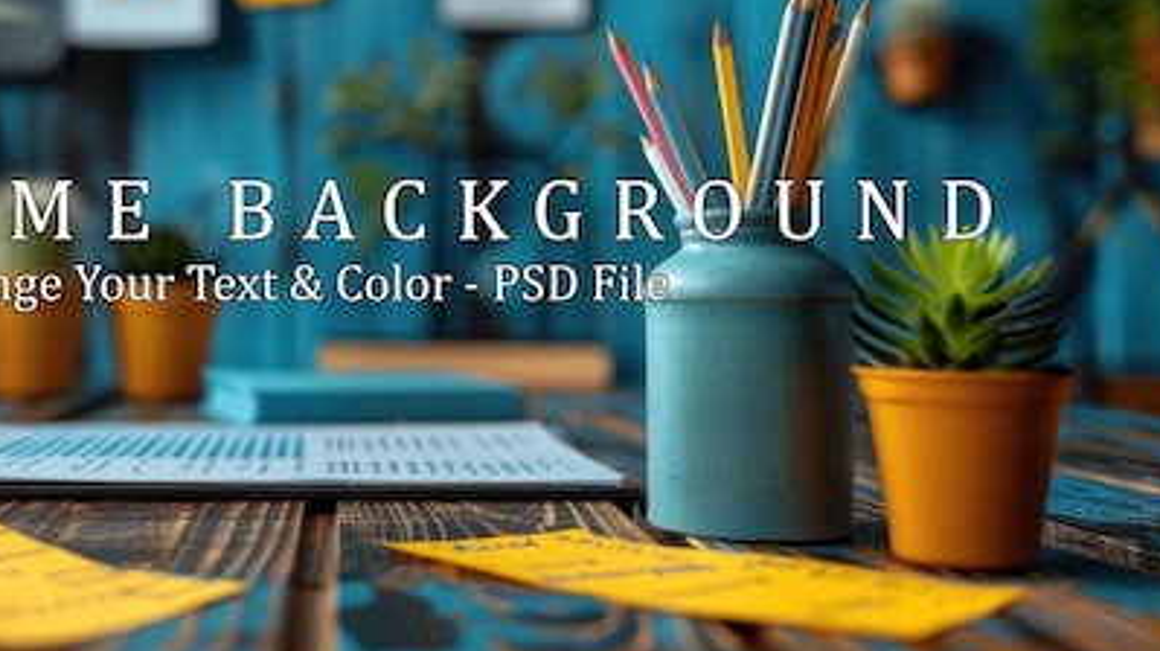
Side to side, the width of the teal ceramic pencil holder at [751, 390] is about 7.0 centimetres.
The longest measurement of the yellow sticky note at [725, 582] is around 19.4 centimetres.
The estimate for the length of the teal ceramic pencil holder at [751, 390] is 11.2 centimetres.
